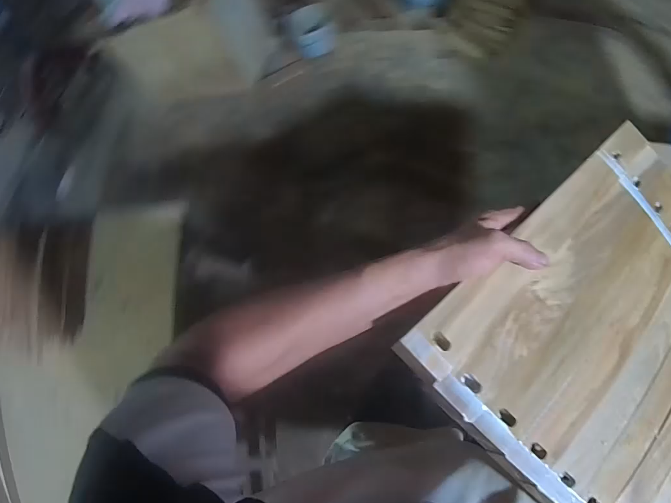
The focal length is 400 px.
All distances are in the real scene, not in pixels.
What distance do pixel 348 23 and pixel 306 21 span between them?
204 millimetres

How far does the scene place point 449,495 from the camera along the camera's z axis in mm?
268

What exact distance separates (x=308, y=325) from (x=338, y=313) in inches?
1.10

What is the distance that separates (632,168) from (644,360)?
25.0cm

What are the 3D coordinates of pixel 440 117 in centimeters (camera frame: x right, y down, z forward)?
(38.0, -51.7, 141.8)

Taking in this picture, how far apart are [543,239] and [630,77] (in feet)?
4.83

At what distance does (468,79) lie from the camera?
1431mm

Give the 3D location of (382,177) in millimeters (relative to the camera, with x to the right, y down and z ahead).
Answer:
(168, -276, 1460)

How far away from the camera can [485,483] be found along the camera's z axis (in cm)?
31.2

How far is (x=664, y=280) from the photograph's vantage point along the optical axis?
33.8 centimetres

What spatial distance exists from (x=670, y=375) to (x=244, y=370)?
0.43m

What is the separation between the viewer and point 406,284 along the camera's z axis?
33.7 cm

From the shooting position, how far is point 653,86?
1170mm

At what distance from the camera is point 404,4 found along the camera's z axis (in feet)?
4.86

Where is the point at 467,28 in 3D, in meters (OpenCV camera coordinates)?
(0.501, -0.971, 1.448)

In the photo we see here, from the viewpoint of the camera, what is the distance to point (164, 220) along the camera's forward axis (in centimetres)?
64.0

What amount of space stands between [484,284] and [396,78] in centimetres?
136.6

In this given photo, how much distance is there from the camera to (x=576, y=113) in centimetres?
125.0
